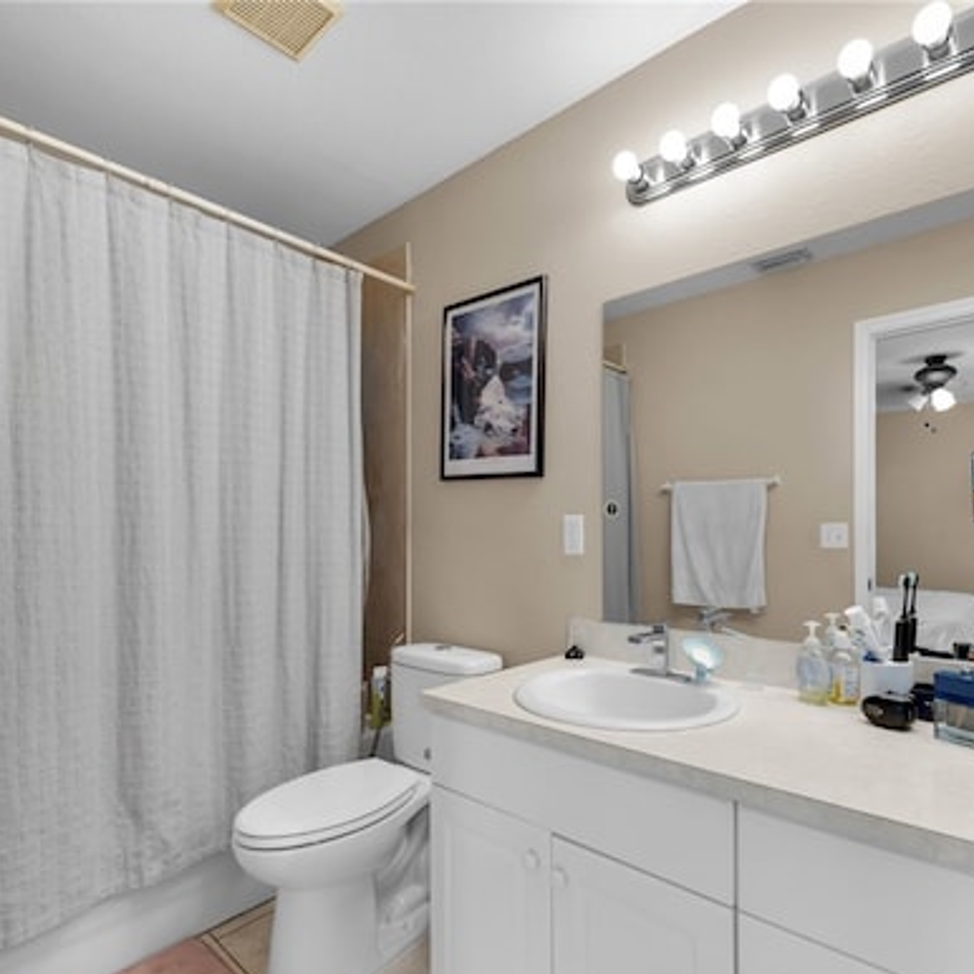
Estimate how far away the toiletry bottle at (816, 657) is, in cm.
122.2
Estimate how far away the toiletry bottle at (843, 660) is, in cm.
119.7
